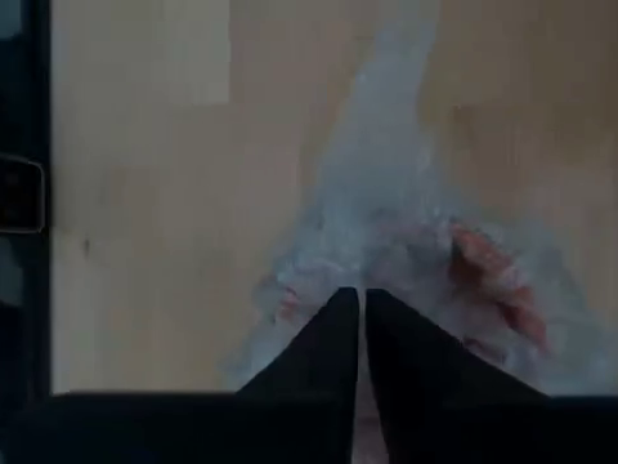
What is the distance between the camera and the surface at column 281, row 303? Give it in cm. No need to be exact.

~22 cm.

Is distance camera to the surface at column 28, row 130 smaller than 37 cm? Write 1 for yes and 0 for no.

1

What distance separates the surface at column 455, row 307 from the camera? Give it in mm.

~208 mm.

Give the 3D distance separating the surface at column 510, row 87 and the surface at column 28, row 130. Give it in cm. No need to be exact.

~28 cm.

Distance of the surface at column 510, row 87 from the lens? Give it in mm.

~221 mm.

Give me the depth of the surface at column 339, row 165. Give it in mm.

~228 mm.

